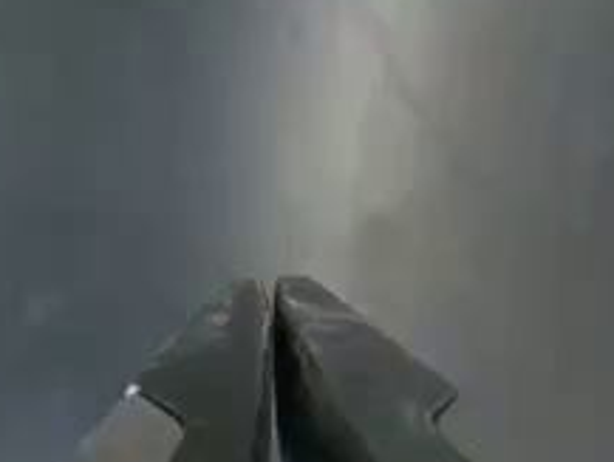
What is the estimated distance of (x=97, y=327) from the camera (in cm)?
17.7

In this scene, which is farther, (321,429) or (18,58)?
(18,58)

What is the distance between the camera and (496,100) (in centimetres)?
19.4

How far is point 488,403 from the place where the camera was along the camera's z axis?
183 millimetres

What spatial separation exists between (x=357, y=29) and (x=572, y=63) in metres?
0.04

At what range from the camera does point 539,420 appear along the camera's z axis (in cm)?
18.3

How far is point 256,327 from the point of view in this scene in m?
0.09

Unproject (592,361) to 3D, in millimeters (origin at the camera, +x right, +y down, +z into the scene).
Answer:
(54, 25, 186)

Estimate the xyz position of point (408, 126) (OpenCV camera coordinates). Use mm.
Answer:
(20, -22, 191)

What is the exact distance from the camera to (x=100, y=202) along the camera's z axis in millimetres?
181

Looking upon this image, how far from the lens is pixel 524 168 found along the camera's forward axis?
192mm

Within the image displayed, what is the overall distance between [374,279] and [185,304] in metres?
0.04

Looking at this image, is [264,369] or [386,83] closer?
[264,369]

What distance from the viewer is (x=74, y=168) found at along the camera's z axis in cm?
18.2

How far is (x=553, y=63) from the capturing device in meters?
0.20

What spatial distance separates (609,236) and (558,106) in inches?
1.11

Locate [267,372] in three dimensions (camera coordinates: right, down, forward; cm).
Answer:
(-0.4, 1.2, 8.2)

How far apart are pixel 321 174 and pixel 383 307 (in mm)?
29

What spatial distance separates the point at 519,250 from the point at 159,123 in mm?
76

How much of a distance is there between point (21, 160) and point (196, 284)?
4.4 centimetres
